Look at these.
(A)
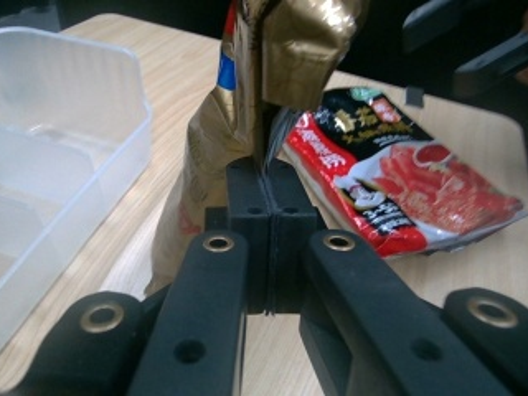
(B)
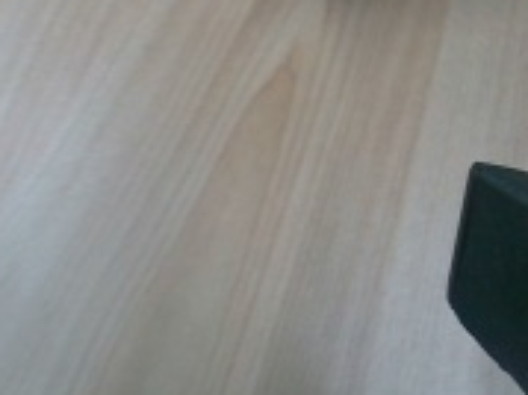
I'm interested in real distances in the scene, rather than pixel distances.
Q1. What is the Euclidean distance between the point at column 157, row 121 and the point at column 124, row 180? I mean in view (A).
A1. 116 mm

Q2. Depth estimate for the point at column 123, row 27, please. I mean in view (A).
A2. 525 mm

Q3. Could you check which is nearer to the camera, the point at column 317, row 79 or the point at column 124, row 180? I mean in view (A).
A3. The point at column 317, row 79

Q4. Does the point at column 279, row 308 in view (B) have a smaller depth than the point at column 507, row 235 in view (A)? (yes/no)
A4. Yes

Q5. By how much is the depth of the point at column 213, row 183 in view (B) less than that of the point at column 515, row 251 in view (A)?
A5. 134 mm

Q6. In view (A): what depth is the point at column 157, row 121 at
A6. 362 mm

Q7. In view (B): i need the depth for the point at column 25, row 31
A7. 180 mm

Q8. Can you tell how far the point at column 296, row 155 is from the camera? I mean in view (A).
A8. 312 mm

